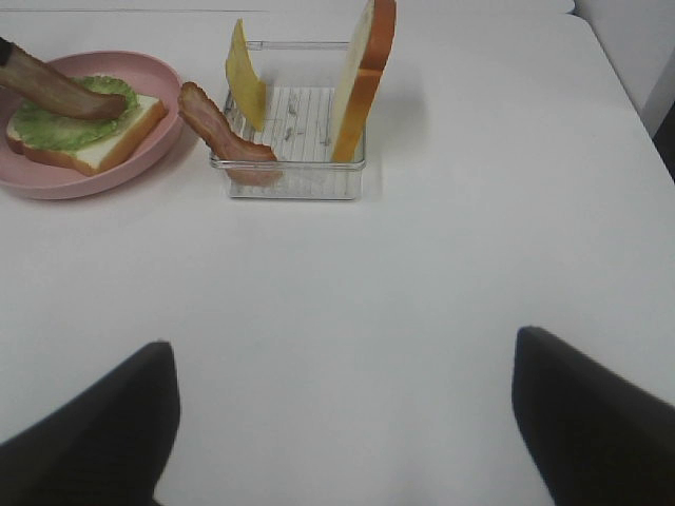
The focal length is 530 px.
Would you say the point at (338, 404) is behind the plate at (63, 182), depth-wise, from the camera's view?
No
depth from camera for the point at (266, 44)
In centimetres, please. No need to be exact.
Around 56 cm
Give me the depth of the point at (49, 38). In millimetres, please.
Around 655 mm
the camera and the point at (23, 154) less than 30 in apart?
Yes
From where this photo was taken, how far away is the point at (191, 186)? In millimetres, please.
Around 491 mm
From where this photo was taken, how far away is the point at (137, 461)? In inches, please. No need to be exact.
Around 4 in
